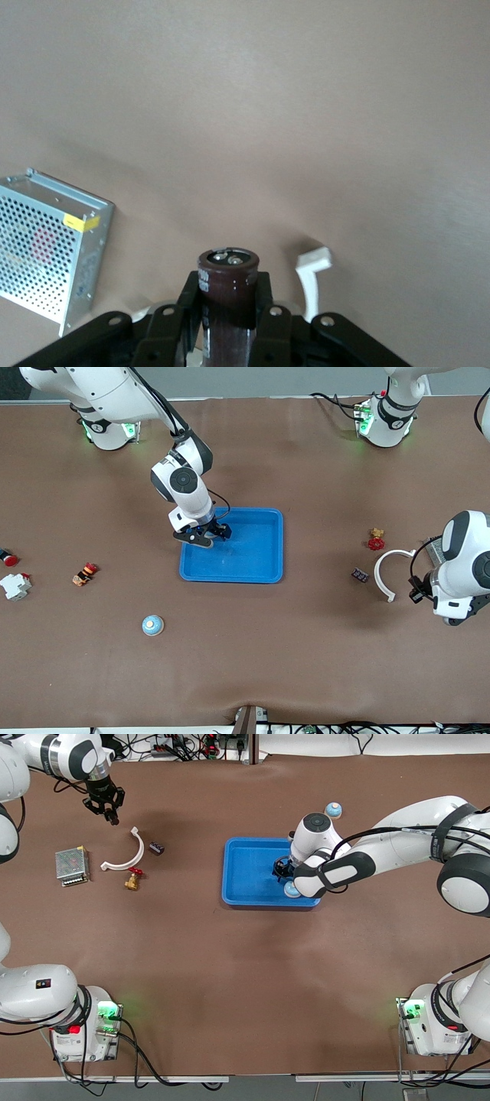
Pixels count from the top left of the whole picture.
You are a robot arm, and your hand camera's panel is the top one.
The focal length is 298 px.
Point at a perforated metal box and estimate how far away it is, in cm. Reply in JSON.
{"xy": [49, 247], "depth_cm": 25.7}
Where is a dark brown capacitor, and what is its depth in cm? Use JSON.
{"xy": [228, 294], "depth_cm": 13.7}
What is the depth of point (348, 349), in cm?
9.4
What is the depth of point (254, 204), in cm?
25.1
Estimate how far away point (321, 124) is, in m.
0.229
